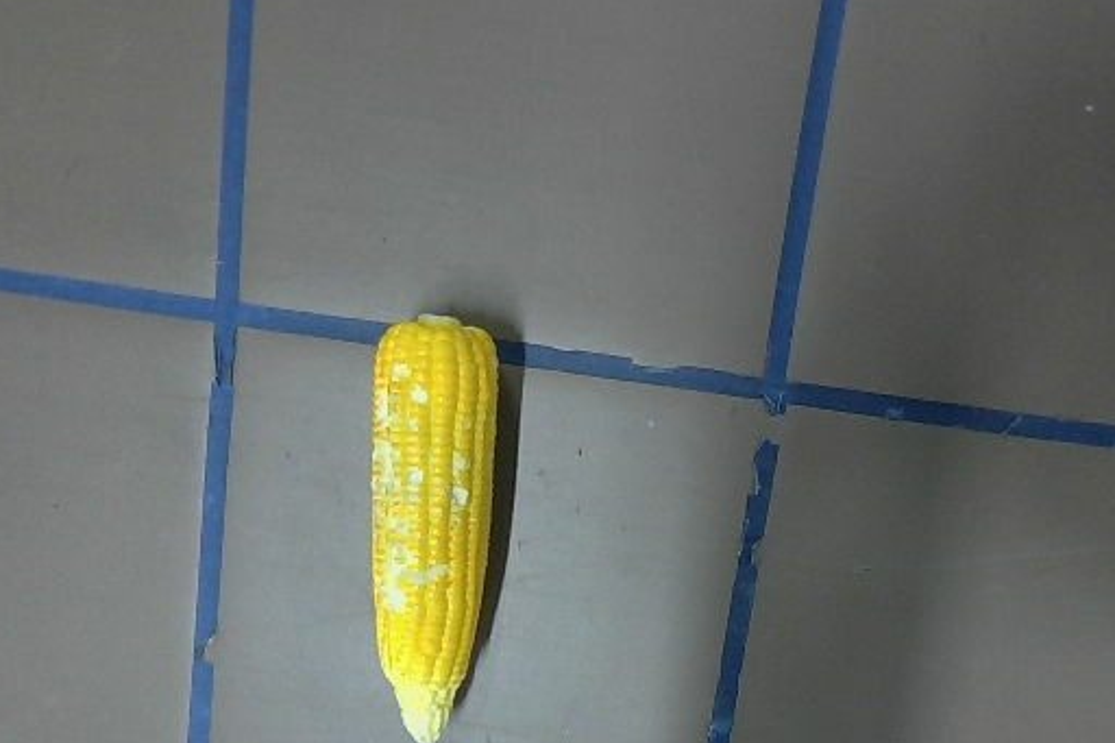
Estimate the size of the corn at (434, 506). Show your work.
Physical size: about 18.2 cm
Endpoints: (434, 317), (434, 741)
Size in the image = 741 - 317 = 424 px
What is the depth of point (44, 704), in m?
0.47
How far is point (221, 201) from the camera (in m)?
0.42
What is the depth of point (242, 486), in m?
0.45
